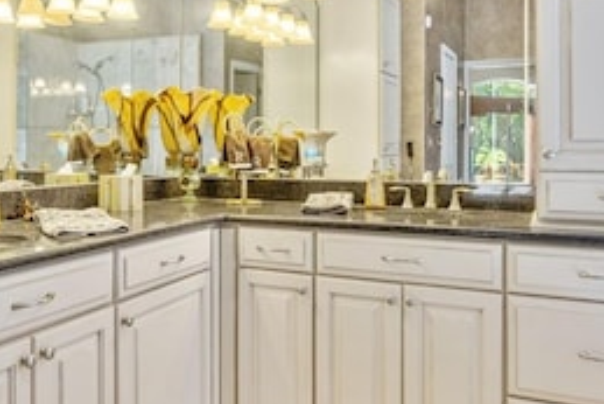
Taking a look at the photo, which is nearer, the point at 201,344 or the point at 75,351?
the point at 75,351

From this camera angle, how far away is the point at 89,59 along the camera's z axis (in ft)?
8.17

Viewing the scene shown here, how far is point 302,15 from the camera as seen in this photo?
284 cm

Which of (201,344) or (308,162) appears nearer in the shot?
(201,344)

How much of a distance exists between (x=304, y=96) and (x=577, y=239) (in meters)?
1.37

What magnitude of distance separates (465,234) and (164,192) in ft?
5.12

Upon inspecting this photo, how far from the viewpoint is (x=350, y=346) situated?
2.23 m

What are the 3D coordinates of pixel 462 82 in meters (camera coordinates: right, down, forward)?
(0.65, -0.50, 2.54)

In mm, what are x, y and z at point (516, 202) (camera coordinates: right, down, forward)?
(830, -19, 2492)

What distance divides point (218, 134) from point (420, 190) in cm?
100

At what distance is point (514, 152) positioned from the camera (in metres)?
2.51

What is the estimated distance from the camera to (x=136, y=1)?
273 cm

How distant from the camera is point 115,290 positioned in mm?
1811

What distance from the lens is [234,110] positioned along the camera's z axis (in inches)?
114

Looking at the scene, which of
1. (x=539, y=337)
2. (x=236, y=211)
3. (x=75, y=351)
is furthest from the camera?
(x=236, y=211)

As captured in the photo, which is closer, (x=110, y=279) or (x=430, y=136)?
(x=110, y=279)

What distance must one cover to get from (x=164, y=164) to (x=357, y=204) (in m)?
0.98

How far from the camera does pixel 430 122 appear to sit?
2.61 meters

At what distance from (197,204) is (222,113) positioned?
46 cm

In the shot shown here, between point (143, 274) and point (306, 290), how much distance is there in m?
0.62

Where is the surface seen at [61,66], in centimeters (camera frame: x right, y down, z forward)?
(-96, -55, 234)

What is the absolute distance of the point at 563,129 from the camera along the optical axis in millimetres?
2015

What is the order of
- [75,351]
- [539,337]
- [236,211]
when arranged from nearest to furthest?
[75,351] < [539,337] < [236,211]
